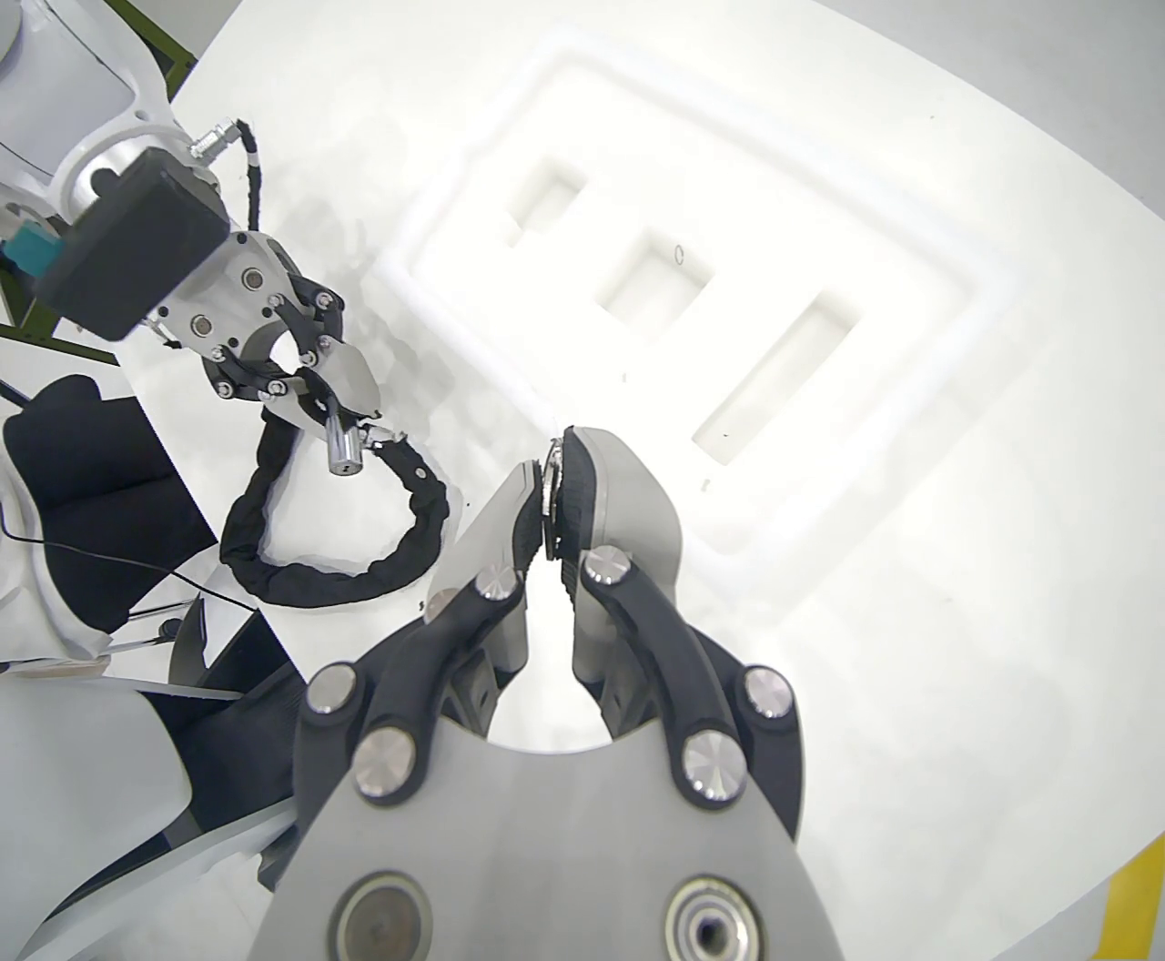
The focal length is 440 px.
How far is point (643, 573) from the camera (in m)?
0.086
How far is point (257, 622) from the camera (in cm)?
65.8
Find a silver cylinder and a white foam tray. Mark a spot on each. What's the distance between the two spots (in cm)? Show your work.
Silver cylinder: pixel (346, 459), depth ≈ 24.8 cm
White foam tray: pixel (653, 261), depth ≈ 24.0 cm
Gap in the image plane ≈ 20.7 cm
Depth gap = 24.8 - 24.0 = 0.8 cm
Distance = sqrt(gap in the image plane^2 + depth gap^2) = sqrt(20.7^2 + 0.8^2) = 20.7 cm
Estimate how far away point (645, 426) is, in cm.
23.1
